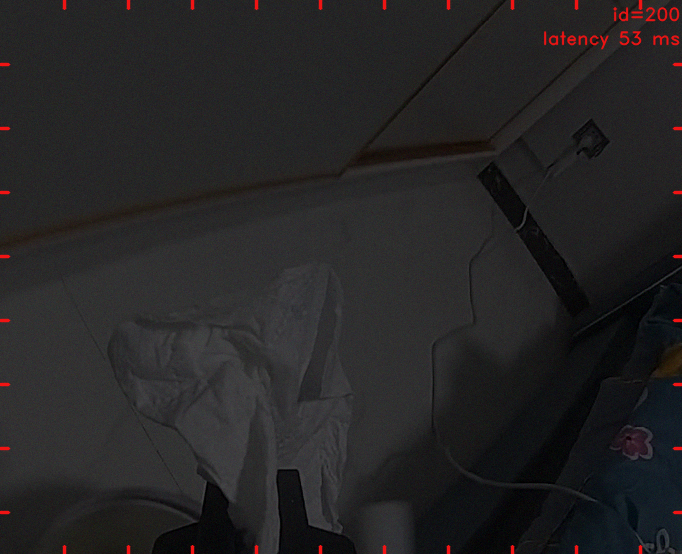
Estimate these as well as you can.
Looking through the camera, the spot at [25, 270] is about 59.4 centimeters away.
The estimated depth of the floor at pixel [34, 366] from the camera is 59.3 centimeters.
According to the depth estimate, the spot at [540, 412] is 94.3 centimeters from the camera.
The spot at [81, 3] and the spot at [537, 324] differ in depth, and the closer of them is the spot at [81, 3].
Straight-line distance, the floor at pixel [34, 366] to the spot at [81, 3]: 44.4 centimeters.
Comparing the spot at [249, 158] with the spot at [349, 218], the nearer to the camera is the spot at [249, 158].
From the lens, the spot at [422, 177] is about 131.2 centimeters away.
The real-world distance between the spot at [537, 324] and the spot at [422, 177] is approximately 46.9 centimeters.
